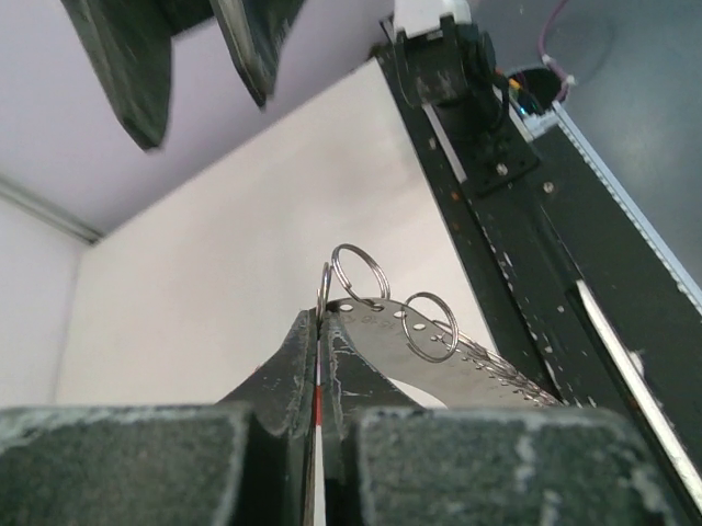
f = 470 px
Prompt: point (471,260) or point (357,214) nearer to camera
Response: point (471,260)

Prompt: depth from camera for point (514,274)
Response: 46.3 cm

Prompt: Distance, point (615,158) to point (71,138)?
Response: 82.8 cm

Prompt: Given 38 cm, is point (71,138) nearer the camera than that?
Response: no

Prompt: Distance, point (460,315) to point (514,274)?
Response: 6.6 cm

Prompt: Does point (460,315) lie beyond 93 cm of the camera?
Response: no

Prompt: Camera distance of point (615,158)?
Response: 46.3 cm

